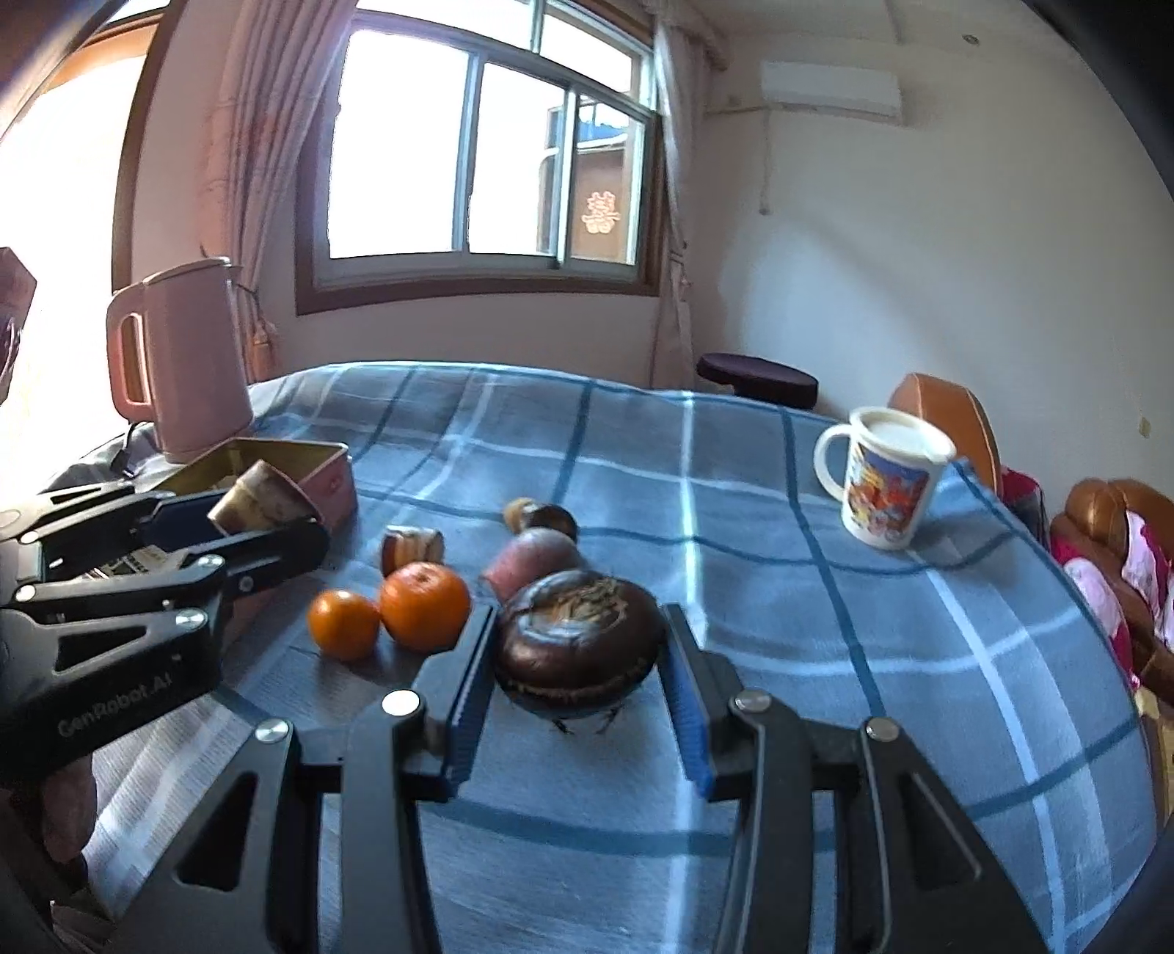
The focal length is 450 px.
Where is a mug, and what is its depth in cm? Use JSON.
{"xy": [899, 455], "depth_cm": 27.1}
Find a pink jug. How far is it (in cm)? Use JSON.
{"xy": [202, 376], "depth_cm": 36.6}
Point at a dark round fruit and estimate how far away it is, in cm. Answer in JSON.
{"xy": [580, 637], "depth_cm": 9.7}
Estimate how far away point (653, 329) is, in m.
2.383
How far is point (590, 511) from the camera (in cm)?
33.8
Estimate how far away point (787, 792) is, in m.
0.050
